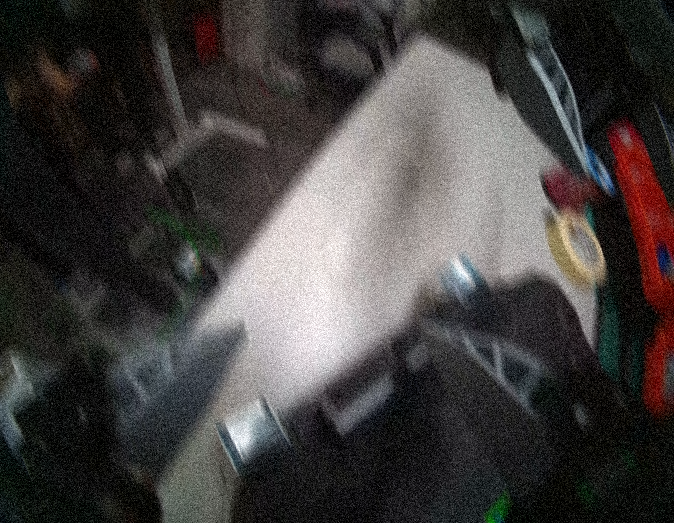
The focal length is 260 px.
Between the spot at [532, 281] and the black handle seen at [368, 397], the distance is 14 cm.
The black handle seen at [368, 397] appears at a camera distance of 12 cm.
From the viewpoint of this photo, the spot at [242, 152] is 142 cm away.
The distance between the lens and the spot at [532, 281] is 17 cm.
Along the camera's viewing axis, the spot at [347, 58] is 131 cm out.
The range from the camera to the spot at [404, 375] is 12 cm.
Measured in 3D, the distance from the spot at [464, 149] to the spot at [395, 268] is 26 cm.
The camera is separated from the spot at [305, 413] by 15 cm.
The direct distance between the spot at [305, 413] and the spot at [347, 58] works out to 169 cm.
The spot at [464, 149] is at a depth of 39 cm.
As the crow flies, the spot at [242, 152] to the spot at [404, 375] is 156 cm.
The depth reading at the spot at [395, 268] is 27 cm.
